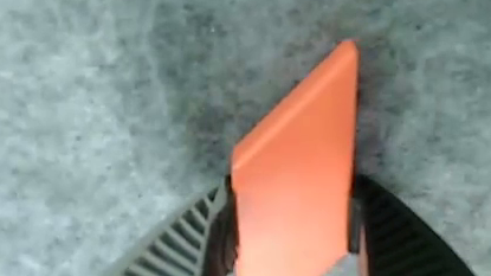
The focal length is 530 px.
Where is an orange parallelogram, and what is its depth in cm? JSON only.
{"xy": [292, 164], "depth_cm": 10.7}
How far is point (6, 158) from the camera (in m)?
0.116
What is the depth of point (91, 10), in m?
0.104
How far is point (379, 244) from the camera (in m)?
0.101
